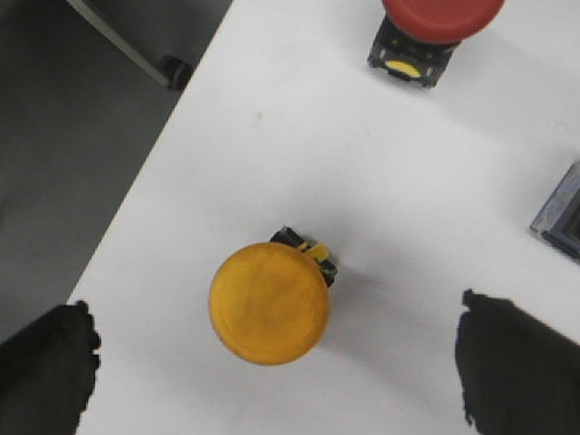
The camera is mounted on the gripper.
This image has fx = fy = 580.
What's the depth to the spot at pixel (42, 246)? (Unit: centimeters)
104.1 cm
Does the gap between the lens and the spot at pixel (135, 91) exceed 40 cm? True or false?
true
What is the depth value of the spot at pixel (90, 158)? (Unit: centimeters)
103.1 cm
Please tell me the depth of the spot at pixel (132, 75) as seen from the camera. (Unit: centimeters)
101.9 cm
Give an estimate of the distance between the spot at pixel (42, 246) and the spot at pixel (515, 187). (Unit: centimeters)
96.5 cm
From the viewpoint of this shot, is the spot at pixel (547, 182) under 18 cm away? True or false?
false
